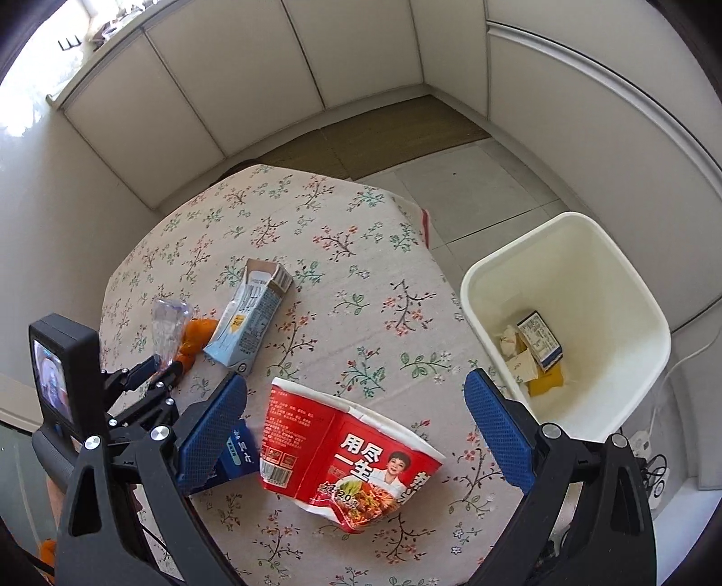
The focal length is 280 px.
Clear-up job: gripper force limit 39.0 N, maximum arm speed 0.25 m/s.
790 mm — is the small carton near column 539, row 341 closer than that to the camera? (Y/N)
Y
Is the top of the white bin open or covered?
Open, with no lid.
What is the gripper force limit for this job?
The gripper force limit is 39.0 N.
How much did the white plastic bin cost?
Can't tell from the photo.
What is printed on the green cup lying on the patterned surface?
The cup is red, not green, and it shows white Chinese characters, a person and a picture of food.
